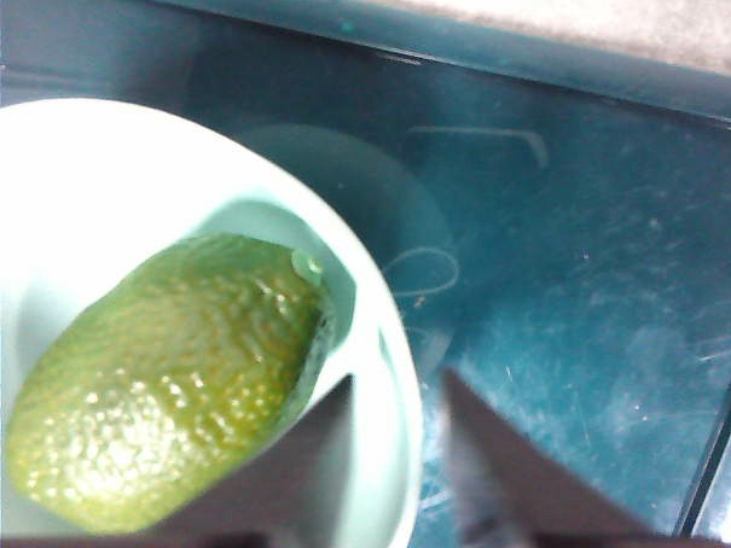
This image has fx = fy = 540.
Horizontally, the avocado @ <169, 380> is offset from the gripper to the left.
